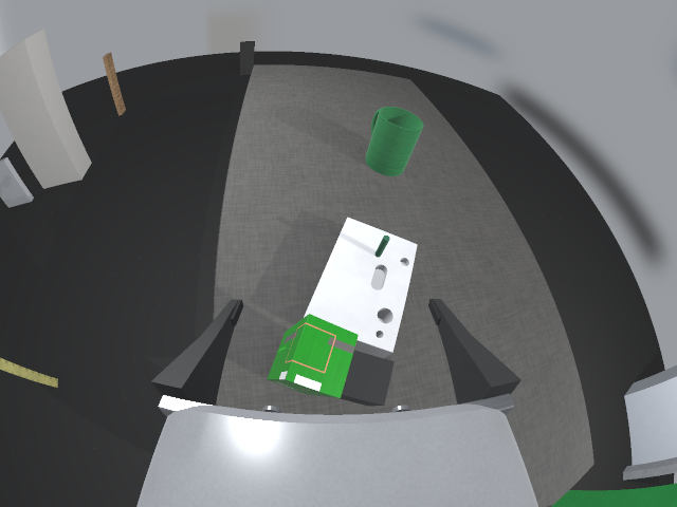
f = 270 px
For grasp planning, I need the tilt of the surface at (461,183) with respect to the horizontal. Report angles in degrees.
~0°
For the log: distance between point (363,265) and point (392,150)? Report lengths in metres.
~0.23 m
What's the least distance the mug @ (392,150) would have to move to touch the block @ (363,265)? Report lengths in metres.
~0.17 m
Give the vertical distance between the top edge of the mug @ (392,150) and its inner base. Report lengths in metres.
~0.10 m
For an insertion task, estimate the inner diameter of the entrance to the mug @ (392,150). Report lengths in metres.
~0.08 m
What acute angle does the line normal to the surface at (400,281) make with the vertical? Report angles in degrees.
~0°
